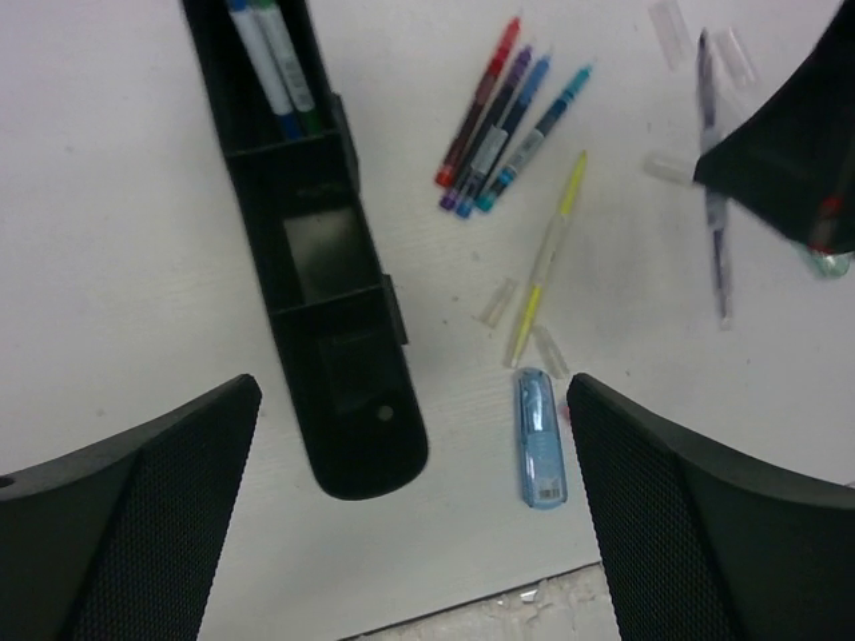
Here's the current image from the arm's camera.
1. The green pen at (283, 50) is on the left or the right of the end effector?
left
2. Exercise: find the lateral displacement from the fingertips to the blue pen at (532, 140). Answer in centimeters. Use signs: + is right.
7.0
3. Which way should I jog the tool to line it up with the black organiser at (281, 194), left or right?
left
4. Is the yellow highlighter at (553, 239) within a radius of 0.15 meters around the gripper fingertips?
no
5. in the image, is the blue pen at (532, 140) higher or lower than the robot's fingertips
higher
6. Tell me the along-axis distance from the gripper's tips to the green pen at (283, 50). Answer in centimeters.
17.3
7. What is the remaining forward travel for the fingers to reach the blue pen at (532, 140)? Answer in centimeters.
21.9
